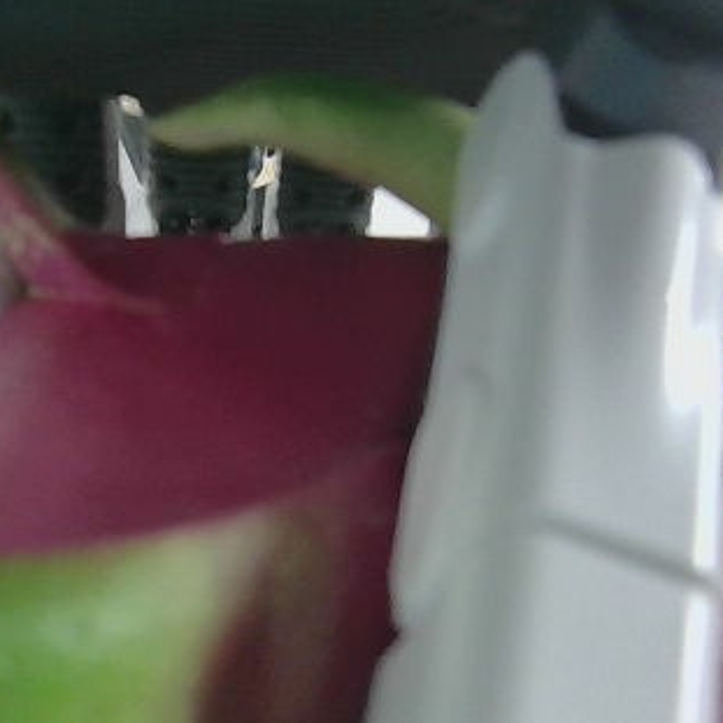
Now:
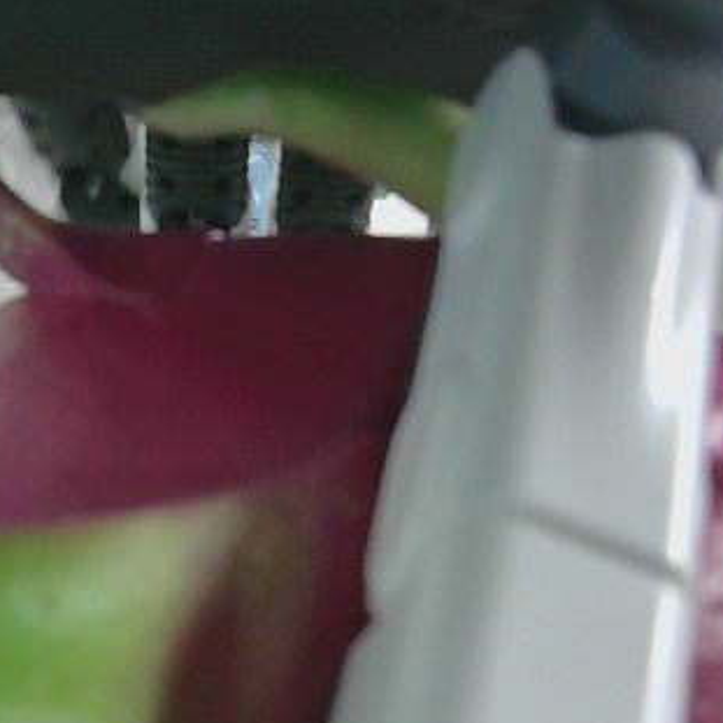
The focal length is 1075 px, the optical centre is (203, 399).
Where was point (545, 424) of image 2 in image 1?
moved
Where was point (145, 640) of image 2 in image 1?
moved
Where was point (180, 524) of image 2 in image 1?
moved
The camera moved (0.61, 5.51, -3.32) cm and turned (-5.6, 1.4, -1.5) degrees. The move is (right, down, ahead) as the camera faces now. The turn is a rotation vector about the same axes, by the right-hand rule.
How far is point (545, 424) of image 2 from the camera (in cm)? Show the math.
Match in image 1: it moved, so can't triangulate
Estimated depth ≈ 6.9 cm
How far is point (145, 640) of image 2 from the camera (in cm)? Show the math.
Match in image 1: it moved, so can't triangulate
Estimated depth ≈ 8.2 cm
